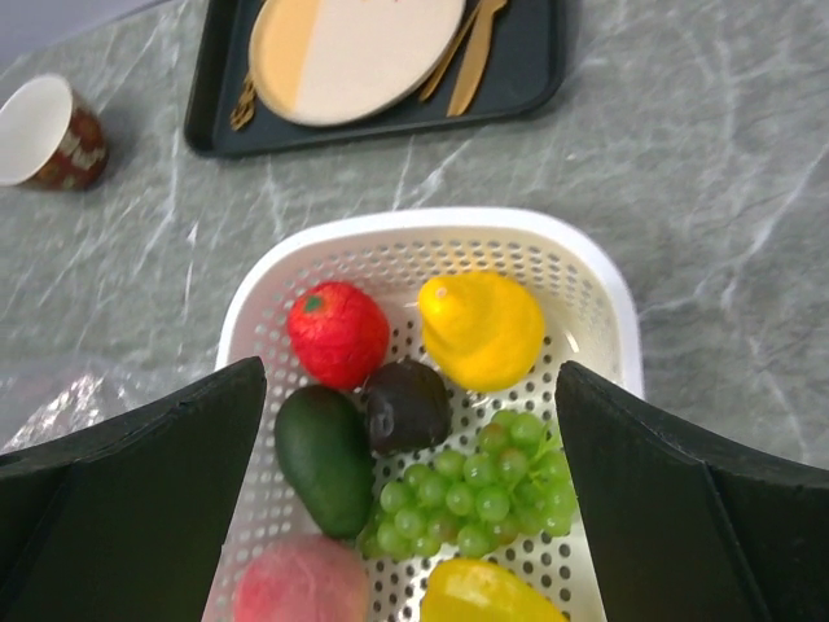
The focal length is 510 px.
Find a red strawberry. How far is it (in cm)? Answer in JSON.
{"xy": [338, 327], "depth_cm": 30.9}
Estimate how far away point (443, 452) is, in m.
0.31
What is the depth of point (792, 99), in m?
0.32
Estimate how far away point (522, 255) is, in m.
0.29
